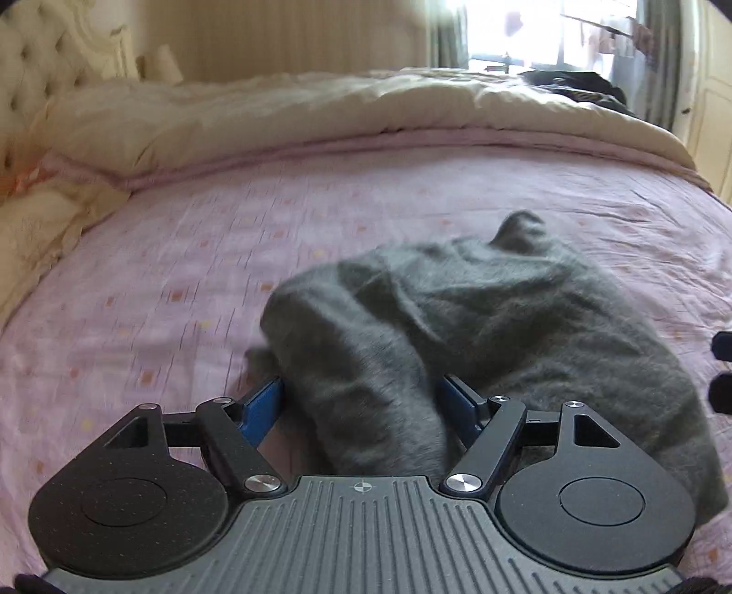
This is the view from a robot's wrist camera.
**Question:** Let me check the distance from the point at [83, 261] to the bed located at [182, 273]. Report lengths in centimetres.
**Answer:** That's roughly 20.2cm.

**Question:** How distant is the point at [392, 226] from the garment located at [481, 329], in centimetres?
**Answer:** Roughly 18.5cm in a straight line.

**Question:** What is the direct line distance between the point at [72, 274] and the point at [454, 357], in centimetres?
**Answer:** Best guess: 42.5cm.

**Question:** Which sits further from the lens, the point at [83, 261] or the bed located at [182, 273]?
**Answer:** The point at [83, 261].

